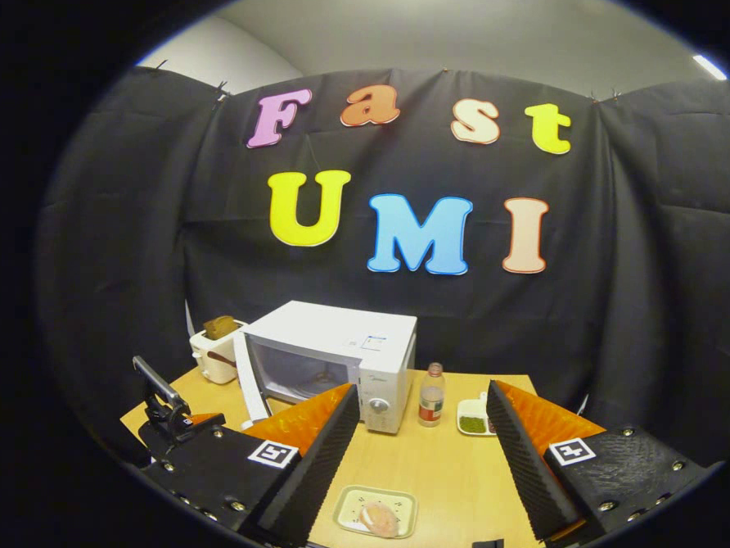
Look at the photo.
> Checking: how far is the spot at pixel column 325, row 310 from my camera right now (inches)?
About 30.3 in.
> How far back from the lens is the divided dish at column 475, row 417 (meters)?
About 0.544 m.
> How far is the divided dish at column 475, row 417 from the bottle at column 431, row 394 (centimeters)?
About 17.1 cm.
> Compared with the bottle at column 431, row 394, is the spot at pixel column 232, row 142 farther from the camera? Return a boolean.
True
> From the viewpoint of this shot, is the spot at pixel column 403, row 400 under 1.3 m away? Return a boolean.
True
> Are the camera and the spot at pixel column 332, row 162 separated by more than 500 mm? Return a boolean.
True
